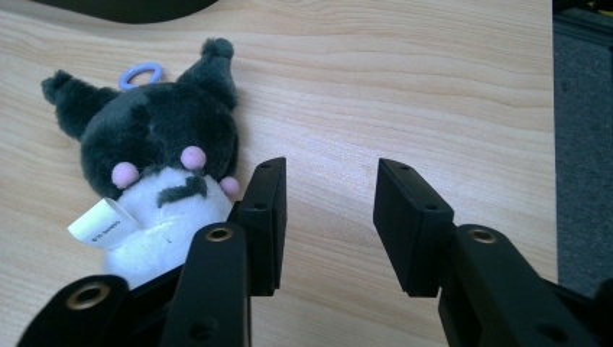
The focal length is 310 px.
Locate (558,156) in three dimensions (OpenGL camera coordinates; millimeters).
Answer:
(719, 50, -882)

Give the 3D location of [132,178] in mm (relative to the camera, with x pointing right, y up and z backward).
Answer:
(-70, -2, -126)

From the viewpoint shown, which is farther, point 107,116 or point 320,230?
point 320,230

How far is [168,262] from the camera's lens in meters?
0.11

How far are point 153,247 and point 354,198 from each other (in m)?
0.10

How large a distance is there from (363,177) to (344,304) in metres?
0.07

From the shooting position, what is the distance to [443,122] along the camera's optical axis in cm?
19.1

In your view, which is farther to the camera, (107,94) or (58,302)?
(107,94)

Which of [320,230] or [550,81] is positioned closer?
[320,230]

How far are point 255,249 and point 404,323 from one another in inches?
4.19

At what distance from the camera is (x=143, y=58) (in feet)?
0.68

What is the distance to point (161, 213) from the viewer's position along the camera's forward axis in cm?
11.8

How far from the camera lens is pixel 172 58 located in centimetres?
20.9

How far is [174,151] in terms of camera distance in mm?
134

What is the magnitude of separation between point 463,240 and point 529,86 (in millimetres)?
185

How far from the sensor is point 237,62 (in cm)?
20.7

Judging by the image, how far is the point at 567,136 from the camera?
2.973 feet
